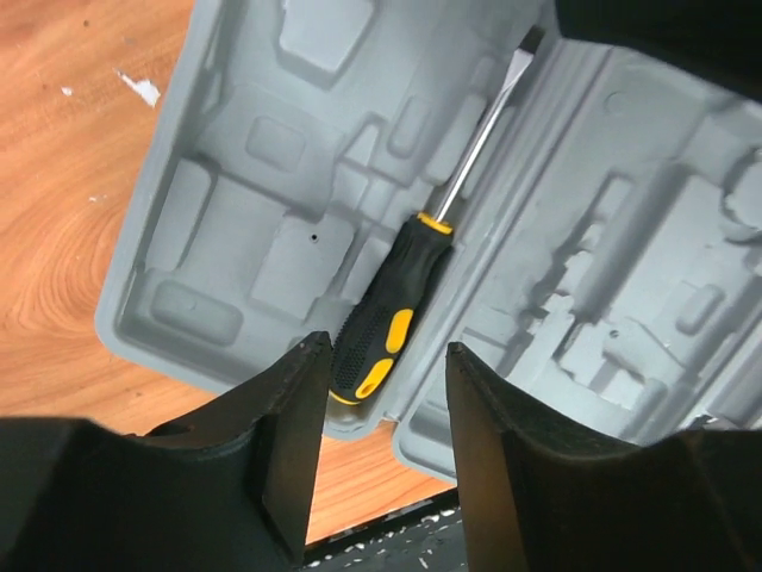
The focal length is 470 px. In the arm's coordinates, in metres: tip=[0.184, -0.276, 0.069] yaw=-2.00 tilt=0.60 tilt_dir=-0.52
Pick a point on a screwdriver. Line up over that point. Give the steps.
Screwdriver: pixel (376, 330)
Going straight down, the gripper lands at: (382, 318)
Error right in the image ≈ -0.002 m
Error up in the image ≈ -0.005 m
Image right, in the arm's axes = (cos(yaw), sin(yaw)) = (cos(-2.00), sin(-2.00)) = (-0.416, -0.909)
Image up, in the arm's axes = (-sin(yaw), cos(yaw)) = (0.909, -0.416)
Move = error right * image right + error up * image up = -0.002 * (-0.416, -0.909) + (-0.005) * (0.909, -0.416) = (-0.004, 0.004) m
Goal = tip + move = (0.184, -0.276) + (-0.004, 0.004) = (0.180, -0.272) m
Length of the move = sqrt((-0.004)^2 + 0.004^2) = 0.006 m
Lined up already (within 0.02 m)? 0.006 < 0.02, so yes
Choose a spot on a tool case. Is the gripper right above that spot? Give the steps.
Tool case: pixel (601, 280)
Going straight down, the gripper lands at: (382, 318)
Error right in the image ≈ 0.094 m
Error up in the image ≈ 0.011 m
Image right, in the arm's axes = (cos(yaw), sin(yaw)) = (cos(-2.00), sin(-2.00)) = (-0.416, -0.909)
Image up, in the arm's axes = (-sin(yaw), cos(yaw)) = (0.909, -0.416)
Move = error right * image right + error up * image up = 0.094 * (-0.416, -0.909) + 0.011 * (0.909, -0.416) = (-0.029, -0.090) m
Goal = tip + move = (0.184, -0.276) + (-0.029, -0.090) = (0.155, -0.366) m
Length of the move = sqrt((-0.029)^2 + (-0.090)^2) = 0.095 m
Lined up (within 0.02 m)? 0.095 >= 0.02, so no
